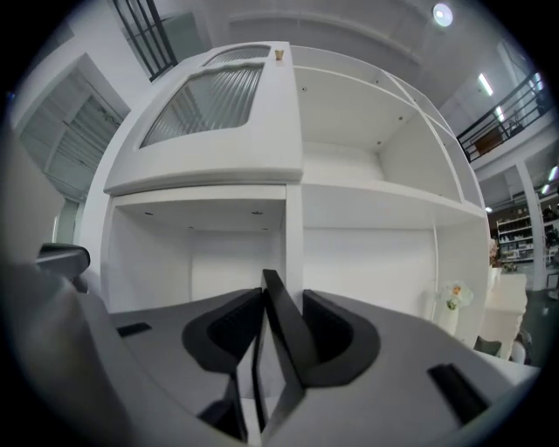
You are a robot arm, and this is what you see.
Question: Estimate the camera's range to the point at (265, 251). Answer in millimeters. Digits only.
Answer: 345

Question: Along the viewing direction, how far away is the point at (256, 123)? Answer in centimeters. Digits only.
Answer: 11.8

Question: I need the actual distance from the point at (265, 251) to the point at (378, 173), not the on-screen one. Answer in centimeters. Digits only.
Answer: 49.7

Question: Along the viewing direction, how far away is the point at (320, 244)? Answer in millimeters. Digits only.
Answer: 352

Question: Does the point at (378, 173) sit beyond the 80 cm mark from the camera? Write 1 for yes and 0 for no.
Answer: 0

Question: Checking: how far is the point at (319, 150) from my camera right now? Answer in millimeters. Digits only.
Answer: 420

